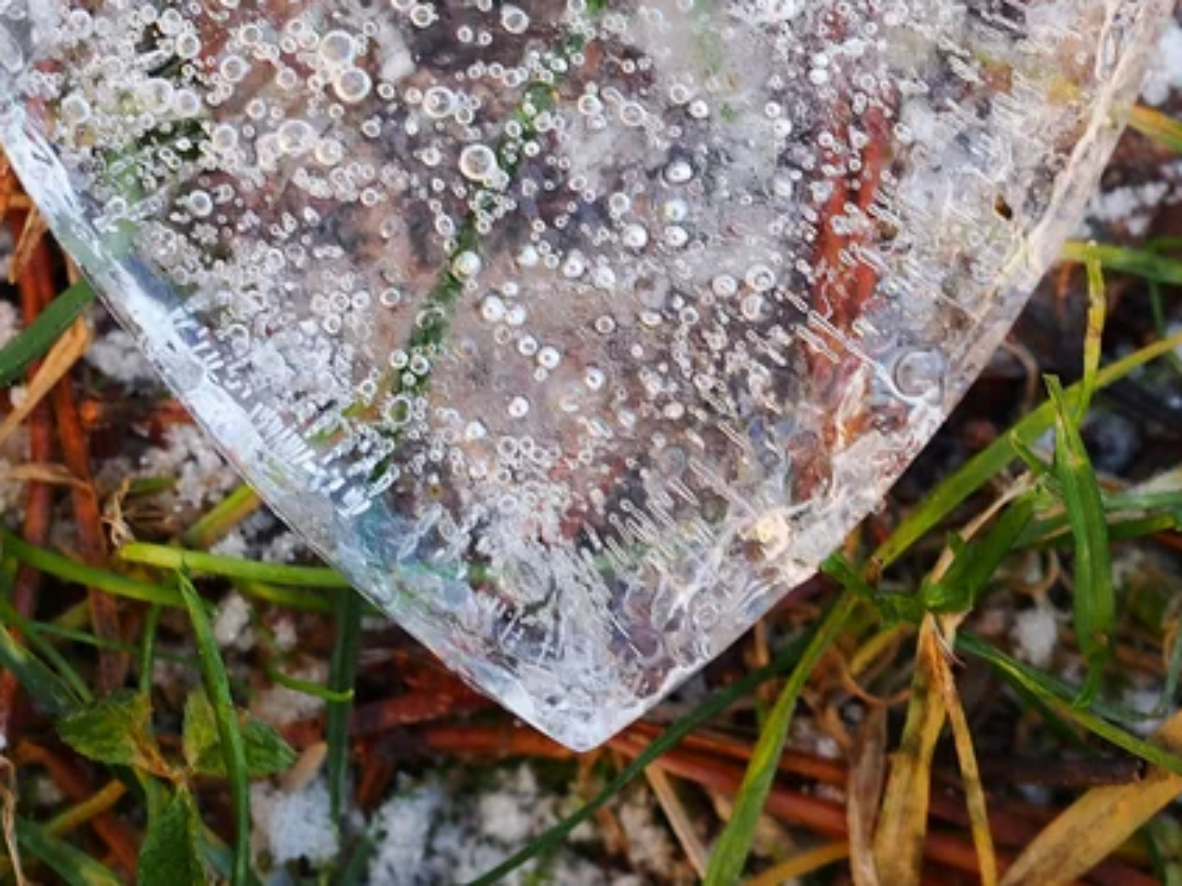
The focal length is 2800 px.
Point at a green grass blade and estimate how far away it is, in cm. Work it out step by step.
Position in the image: (1085, 538)
Edge pixels: (1057, 378), (1091, 697)
Size in pixels = sqrt((1091 - 1057)^2 + (697 - 378)^2) = 321 px
Physical size ≈ 2.0 cm
Depth = focal length * physical size / size in pixels = 2800 * 2.0 / 321 = 17.4 cm
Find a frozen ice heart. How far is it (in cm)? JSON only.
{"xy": [563, 12], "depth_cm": 17.1}
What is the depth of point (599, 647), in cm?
17.3
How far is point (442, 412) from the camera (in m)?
0.17
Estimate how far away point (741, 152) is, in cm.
17.2
